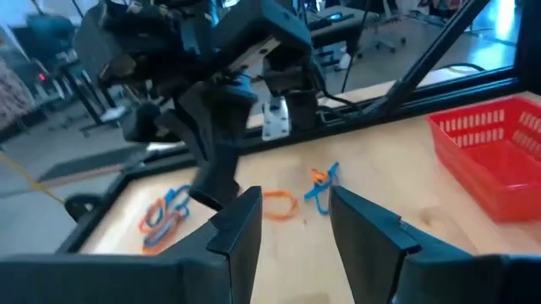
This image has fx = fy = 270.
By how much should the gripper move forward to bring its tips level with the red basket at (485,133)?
Along the tool axis, the red basket at (485,133) sits beyond the tool tip by 9.5 in.
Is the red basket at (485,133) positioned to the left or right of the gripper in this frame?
For alignment with the red basket at (485,133), the direction of travel is right.
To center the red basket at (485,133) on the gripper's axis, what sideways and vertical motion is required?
The alignment correction needed for the red basket at (485,133) in the end effector's frame is 10.3 in to the right and 1.5 in down.
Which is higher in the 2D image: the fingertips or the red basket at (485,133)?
The red basket at (485,133) is higher in the 2D image.
